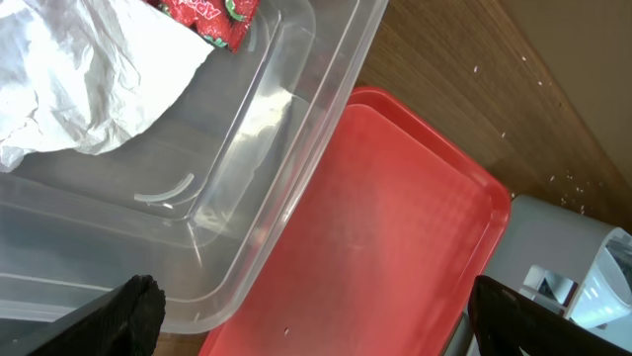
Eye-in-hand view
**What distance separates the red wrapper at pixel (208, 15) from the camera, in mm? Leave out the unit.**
182

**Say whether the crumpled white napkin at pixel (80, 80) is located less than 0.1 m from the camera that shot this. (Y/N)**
N.

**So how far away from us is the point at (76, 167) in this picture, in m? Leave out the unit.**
0.187

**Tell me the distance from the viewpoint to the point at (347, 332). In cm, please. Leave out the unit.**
32.7

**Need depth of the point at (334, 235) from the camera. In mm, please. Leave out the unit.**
289

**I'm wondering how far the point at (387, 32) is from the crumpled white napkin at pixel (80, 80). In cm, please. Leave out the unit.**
21.8

